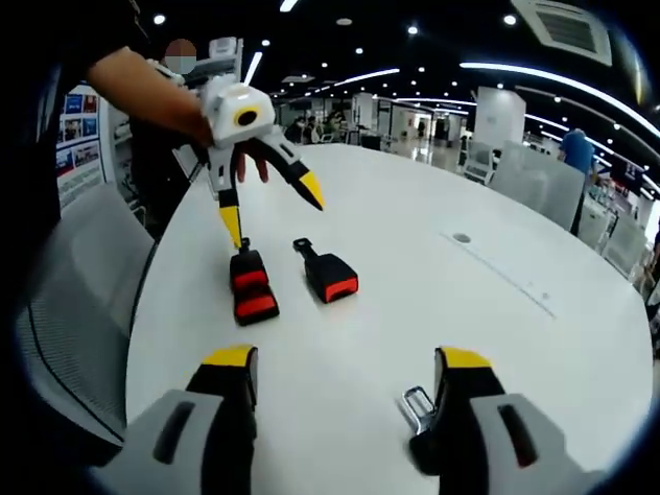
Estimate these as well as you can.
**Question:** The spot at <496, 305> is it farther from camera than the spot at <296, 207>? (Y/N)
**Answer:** N

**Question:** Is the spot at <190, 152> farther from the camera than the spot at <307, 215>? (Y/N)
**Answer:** Y

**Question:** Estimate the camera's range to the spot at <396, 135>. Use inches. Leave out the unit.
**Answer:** 217.1

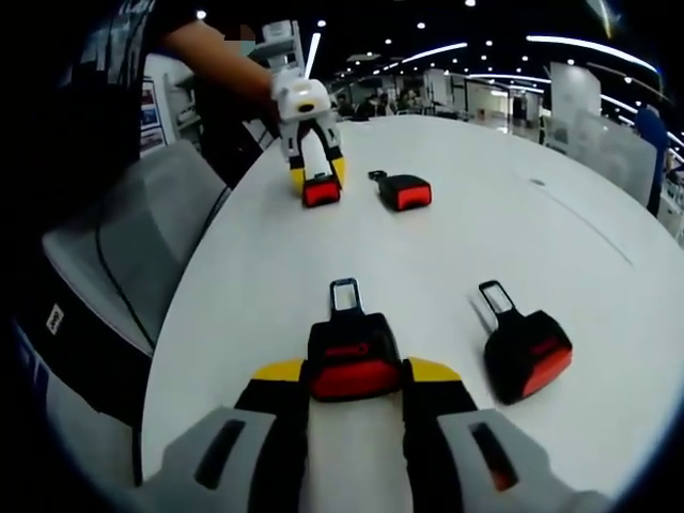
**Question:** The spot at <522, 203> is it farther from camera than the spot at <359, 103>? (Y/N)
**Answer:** N

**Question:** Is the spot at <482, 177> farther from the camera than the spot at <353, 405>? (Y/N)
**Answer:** Y

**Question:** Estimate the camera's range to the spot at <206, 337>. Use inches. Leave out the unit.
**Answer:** 6.1

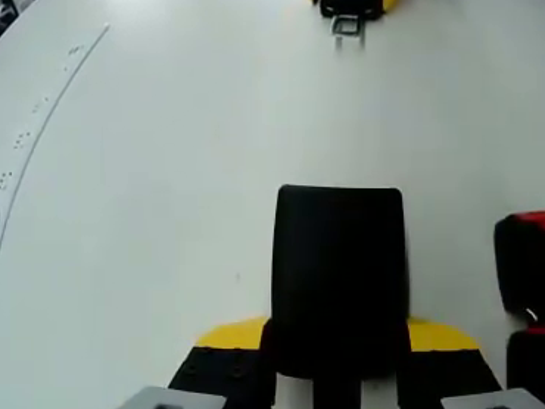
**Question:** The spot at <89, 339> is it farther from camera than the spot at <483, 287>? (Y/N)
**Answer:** Y

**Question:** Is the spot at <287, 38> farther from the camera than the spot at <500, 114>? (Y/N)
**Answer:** Y

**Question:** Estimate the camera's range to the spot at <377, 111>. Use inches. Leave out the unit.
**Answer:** 6.6

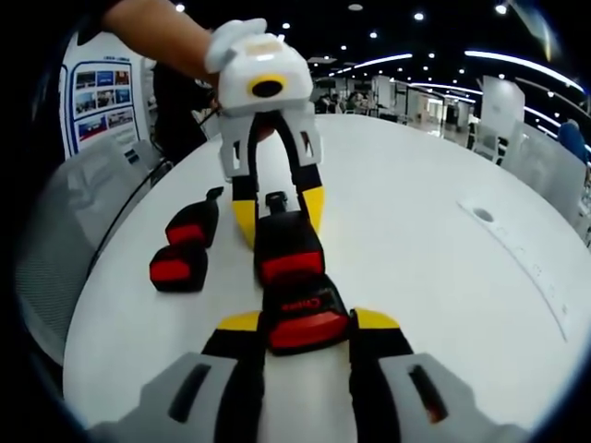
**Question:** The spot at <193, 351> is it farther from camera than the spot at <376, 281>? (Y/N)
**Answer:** N

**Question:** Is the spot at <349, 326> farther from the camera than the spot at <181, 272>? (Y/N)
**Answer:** N

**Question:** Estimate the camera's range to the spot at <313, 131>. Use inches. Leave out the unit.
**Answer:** 6.4

